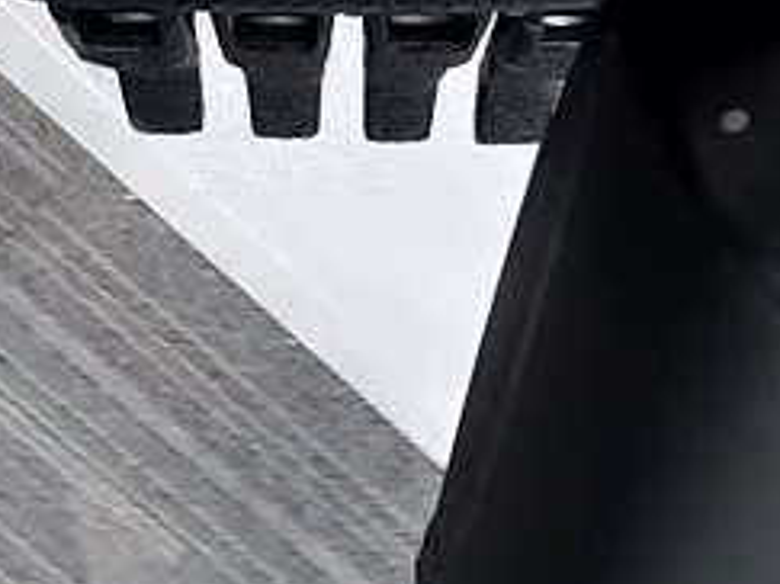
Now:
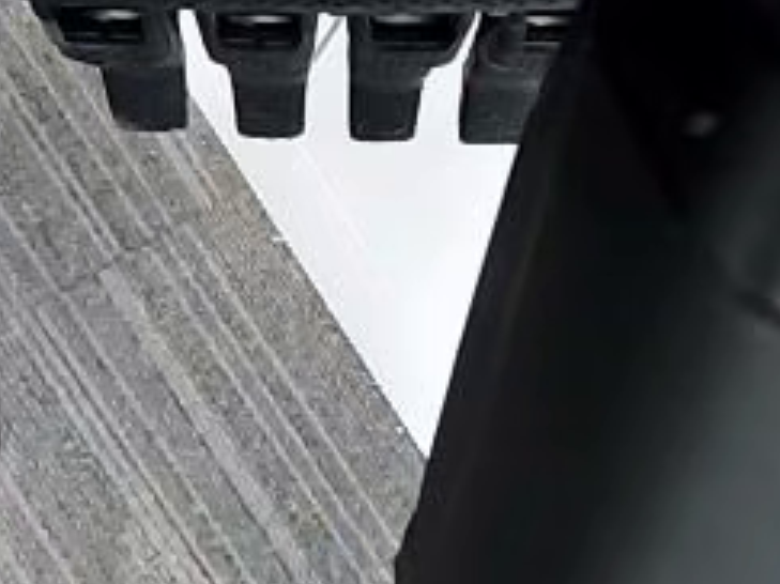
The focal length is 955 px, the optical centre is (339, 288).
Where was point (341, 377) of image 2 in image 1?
[227, 308]
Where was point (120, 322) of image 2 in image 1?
[7, 315]
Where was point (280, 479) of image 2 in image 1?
[195, 414]
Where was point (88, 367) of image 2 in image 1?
out of view
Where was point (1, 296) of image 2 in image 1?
out of view
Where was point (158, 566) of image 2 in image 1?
[107, 520]
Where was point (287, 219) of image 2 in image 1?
[137, 180]
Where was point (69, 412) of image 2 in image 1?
out of view
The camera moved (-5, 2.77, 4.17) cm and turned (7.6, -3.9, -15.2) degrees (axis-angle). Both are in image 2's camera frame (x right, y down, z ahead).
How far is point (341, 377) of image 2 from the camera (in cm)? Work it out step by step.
Same point in image 1: (227, 308)
Lens distortion: small
Corrected for the turn = (227, 308) rotated by (-7.6, 3.9, 15.2) degrees = (273, 412)
Disparity in x = 273 - 341 = -68 px
Pixels from centre = 273 - 339 = -66 px
Depth = (focal length × move right - pixels from centre × move ahead) / disparity = (955 × (-5) - (-66) × 4.17) / (-68) = (-4775 - (-275.22)) / (-68) = -4499.78 / (-68) = 66.2 cm
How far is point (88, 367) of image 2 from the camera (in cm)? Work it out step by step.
Same point in image 1: out of view, so can't triangulate
Estimated depth ≈ 62.1 cm
